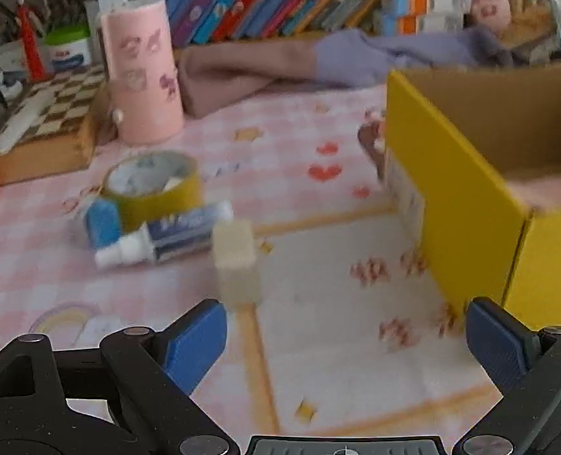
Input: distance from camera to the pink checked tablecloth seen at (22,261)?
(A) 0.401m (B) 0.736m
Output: (A) 0.401m
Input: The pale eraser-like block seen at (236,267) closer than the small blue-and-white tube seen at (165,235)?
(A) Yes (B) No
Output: (A) Yes
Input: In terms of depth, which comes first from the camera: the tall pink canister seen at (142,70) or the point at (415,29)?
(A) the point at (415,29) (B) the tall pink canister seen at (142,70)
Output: (B) the tall pink canister seen at (142,70)
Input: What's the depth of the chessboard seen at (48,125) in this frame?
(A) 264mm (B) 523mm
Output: (B) 523mm
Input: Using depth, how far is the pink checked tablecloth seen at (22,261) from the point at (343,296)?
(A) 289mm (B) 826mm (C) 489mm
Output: (A) 289mm
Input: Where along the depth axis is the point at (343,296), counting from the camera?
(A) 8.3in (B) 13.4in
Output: (B) 13.4in
